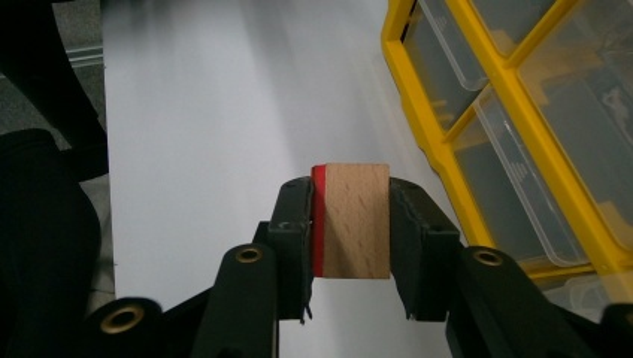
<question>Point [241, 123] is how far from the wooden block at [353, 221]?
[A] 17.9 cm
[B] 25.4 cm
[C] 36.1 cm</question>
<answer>[B]</answer>
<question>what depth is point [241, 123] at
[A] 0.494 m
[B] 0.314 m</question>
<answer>[B]</answer>
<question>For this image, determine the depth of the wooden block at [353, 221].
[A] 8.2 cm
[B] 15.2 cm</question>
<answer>[A]</answer>
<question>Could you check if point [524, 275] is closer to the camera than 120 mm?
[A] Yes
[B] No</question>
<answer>[A]</answer>
